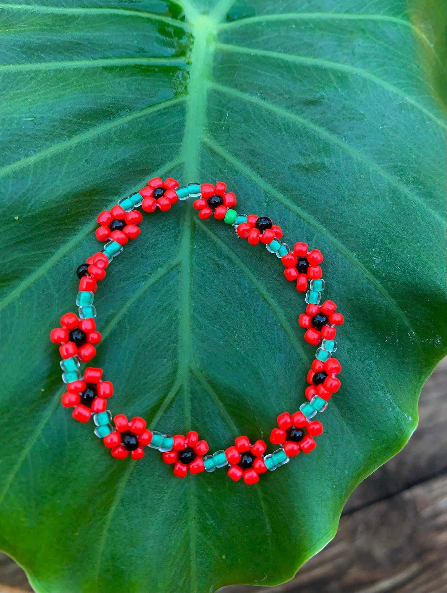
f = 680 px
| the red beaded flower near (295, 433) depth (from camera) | 141 millimeters |
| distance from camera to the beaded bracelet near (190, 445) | 140 millimeters |
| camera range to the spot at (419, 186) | 145 millimeters |
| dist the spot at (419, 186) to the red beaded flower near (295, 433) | 59 millimeters |
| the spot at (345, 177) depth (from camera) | 145 millimeters |
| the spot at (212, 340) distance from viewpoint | 144 millimeters |
